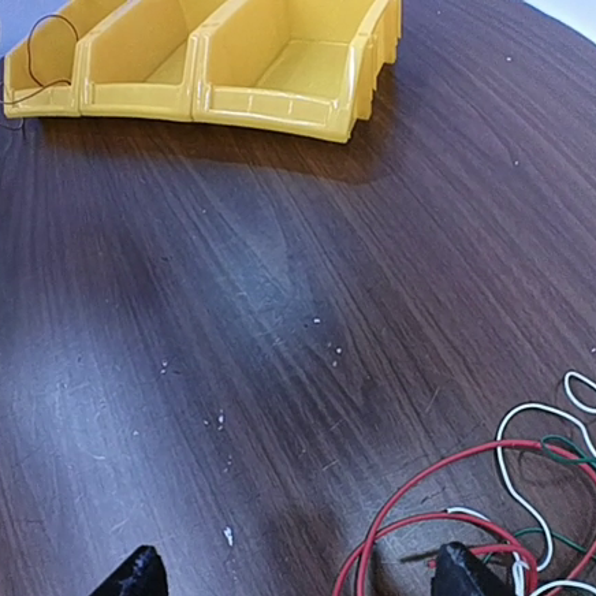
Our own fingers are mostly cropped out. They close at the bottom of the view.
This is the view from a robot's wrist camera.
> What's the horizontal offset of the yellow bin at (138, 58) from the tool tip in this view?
15.0 cm left to line up with the yellow bin at (138, 58).
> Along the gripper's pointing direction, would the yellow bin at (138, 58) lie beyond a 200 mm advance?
yes
